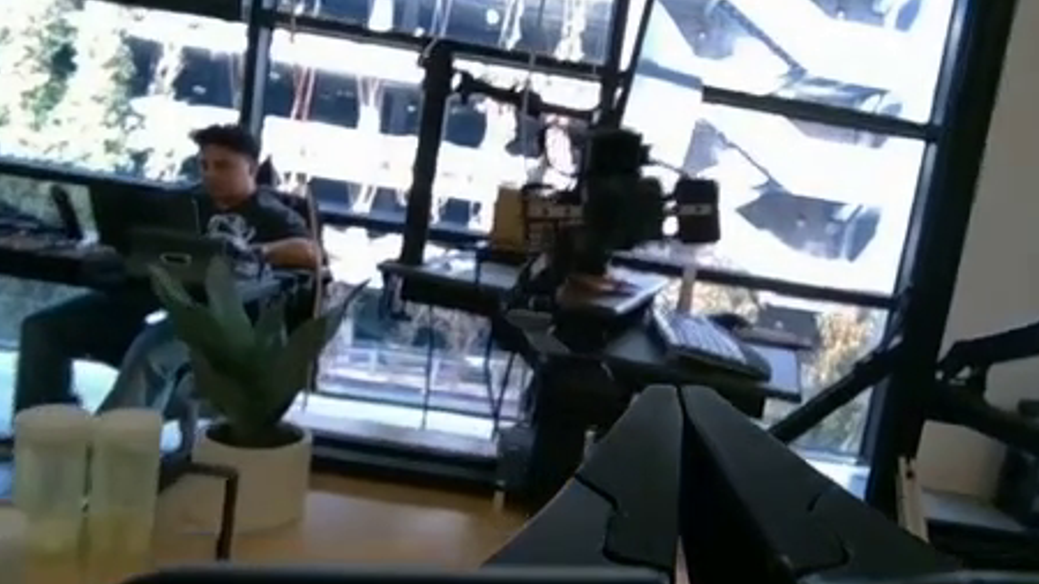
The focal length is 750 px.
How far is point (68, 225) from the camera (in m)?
2.366
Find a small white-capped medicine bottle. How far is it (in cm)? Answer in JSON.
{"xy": [128, 428], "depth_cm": 32.4}
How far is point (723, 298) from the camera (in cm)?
324.4
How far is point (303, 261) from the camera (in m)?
2.411
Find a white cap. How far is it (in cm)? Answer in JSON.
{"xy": [51, 423], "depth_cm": 31.6}
